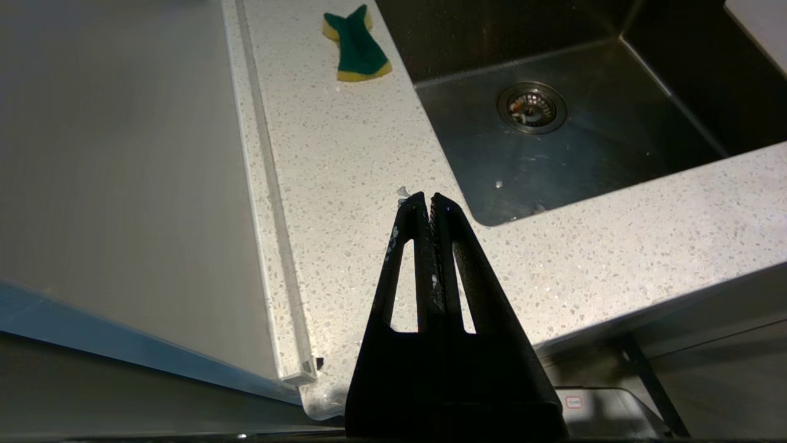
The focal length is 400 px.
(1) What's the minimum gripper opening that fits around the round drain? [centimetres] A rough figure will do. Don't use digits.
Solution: eleven centimetres
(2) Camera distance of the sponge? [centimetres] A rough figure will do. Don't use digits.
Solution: forty centimetres
